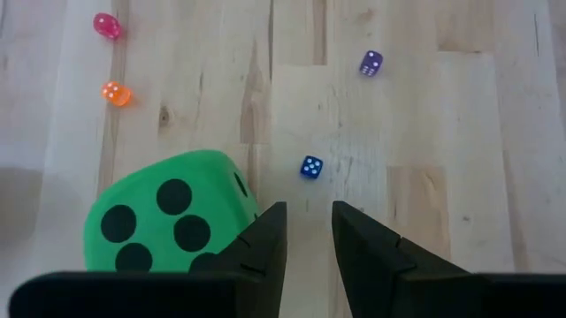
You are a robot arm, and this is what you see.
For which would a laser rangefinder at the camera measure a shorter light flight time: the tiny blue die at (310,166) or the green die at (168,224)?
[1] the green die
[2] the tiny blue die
[1]
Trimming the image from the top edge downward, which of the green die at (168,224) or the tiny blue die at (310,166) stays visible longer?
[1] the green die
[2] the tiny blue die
[1]
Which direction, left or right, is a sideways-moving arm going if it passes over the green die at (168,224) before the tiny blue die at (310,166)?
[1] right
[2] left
[1]
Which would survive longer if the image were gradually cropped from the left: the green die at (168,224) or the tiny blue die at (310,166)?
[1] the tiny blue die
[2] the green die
[1]
